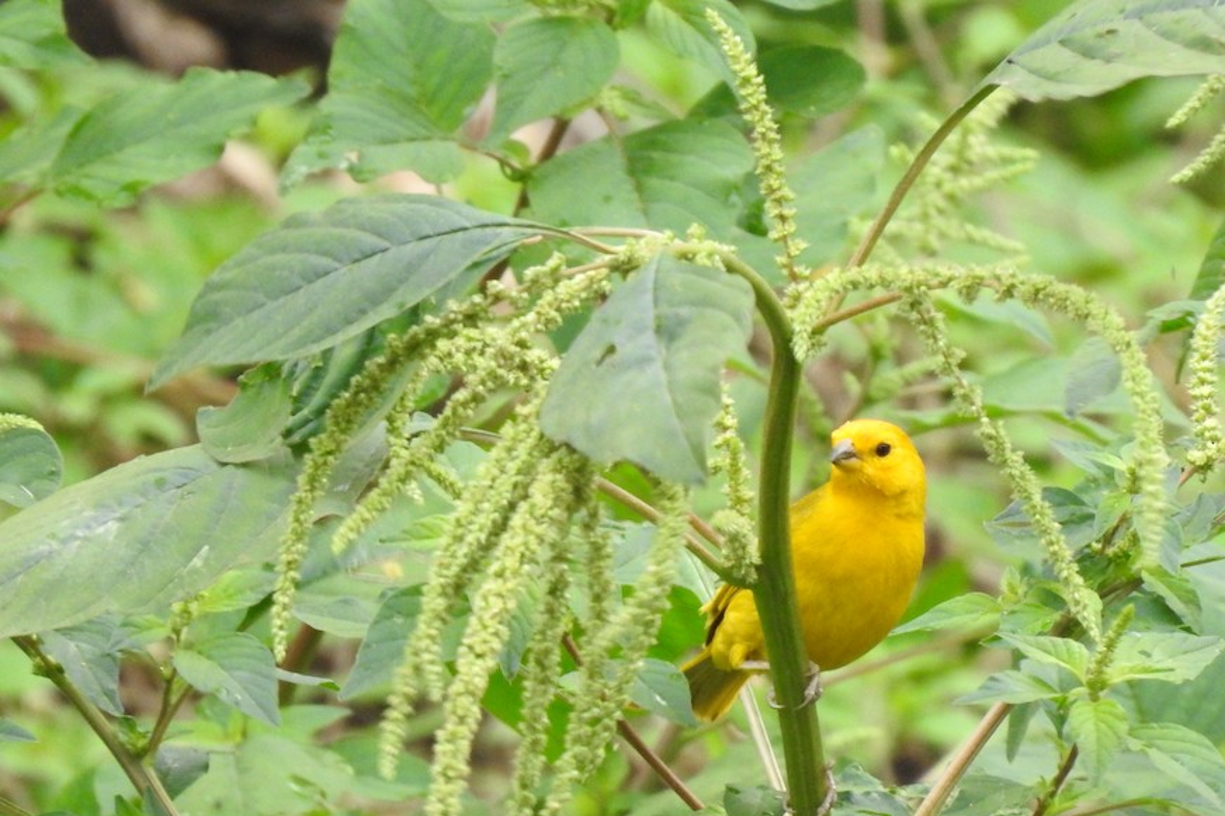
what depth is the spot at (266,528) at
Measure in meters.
approximately 0.893 meters
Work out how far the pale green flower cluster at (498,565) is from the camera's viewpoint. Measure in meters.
approximately 0.781 meters
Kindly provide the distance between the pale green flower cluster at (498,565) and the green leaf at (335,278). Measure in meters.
approximately 0.127 meters
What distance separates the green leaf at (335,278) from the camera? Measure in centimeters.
approximately 84.8 centimeters
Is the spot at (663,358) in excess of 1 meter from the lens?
no
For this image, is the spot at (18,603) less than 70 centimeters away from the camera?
no
